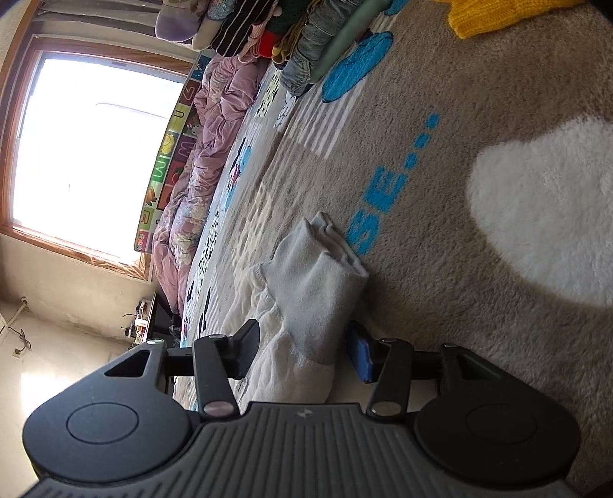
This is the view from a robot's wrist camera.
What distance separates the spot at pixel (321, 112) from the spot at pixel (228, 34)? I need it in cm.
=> 15.9
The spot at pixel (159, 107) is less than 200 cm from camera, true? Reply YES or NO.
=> YES
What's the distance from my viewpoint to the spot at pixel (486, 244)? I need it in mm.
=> 88
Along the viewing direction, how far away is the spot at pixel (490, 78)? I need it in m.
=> 0.090
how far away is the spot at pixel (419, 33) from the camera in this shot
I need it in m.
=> 0.140
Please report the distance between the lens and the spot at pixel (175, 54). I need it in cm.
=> 128.4
